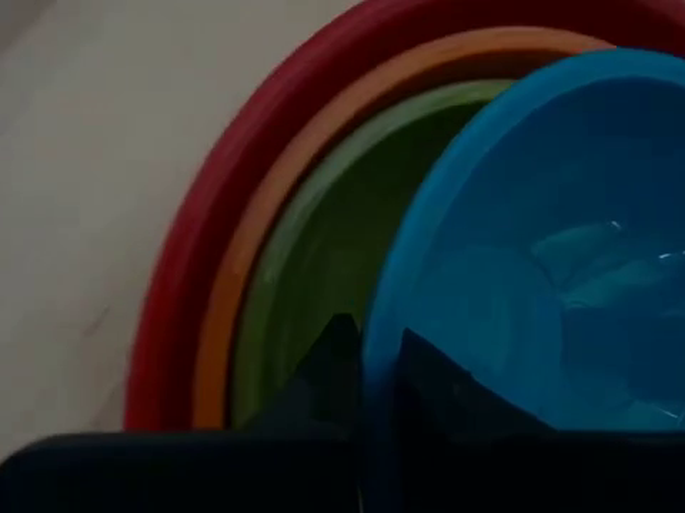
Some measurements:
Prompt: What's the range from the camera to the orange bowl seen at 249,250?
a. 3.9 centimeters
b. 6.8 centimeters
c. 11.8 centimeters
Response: c

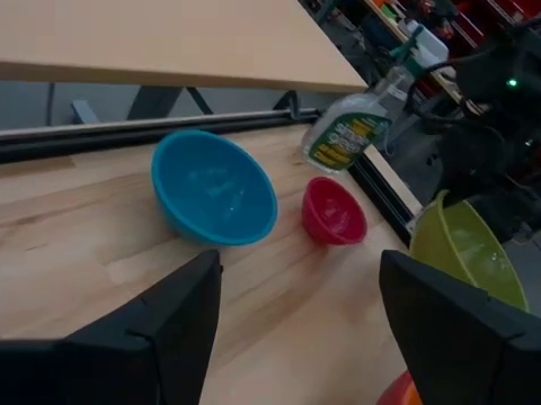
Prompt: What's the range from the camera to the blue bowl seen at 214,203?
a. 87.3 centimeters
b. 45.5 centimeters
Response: b

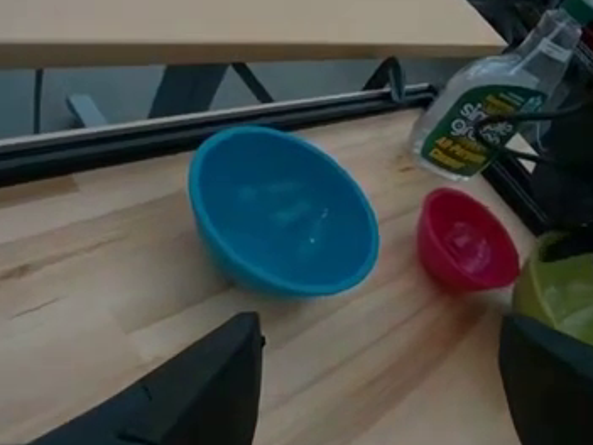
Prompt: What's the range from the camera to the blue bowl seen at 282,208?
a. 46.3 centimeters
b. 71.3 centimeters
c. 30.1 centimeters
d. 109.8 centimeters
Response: a

